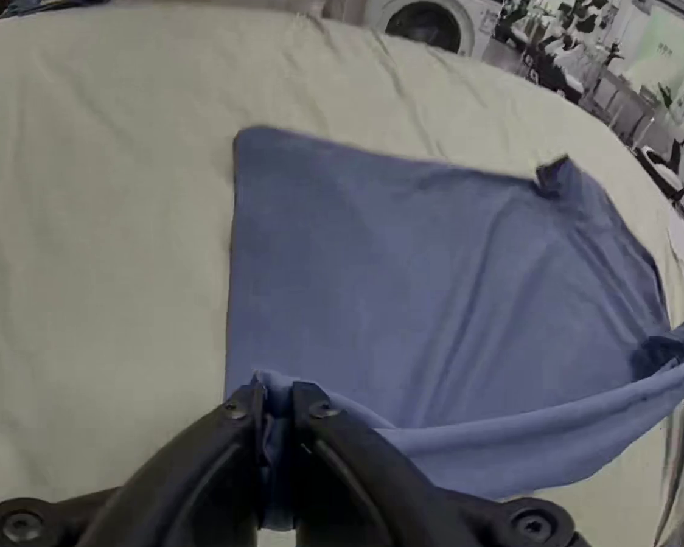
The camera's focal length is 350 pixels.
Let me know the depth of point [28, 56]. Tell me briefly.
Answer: The camera is separated from point [28, 56] by 11.9 in.
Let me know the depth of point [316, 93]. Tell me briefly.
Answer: The camera is separated from point [316, 93] by 16.9 in.
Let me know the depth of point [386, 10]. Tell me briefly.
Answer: The camera is separated from point [386, 10] by 44.9 in.
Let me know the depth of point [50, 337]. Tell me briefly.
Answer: The camera is separated from point [50, 337] by 6.5 in.
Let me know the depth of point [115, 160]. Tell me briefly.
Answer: The camera is separated from point [115, 160] by 10.0 in.
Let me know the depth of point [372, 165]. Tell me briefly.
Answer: The camera is separated from point [372, 165] by 14.3 in.
